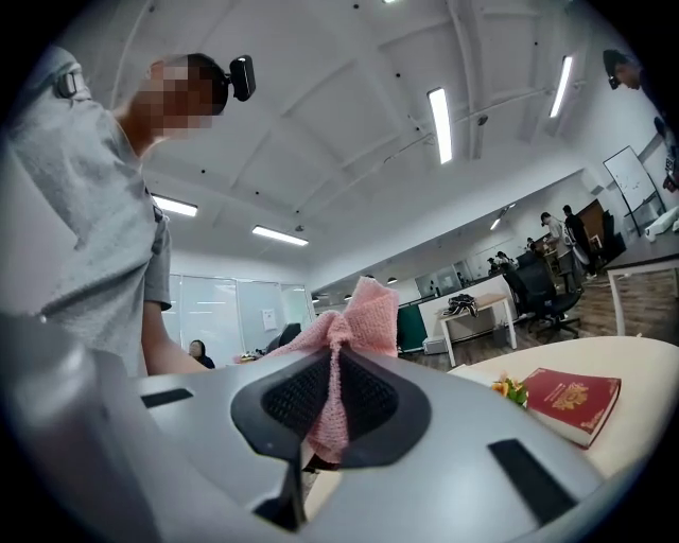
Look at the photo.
the surface at (381, 214) observed depth = 3.72 m
the surface at (380, 261)/the surface at (341, 342) closer to camera = the surface at (341, 342)
farthest of the surface at (321, 185) and the surface at (367, 363) = the surface at (321, 185)
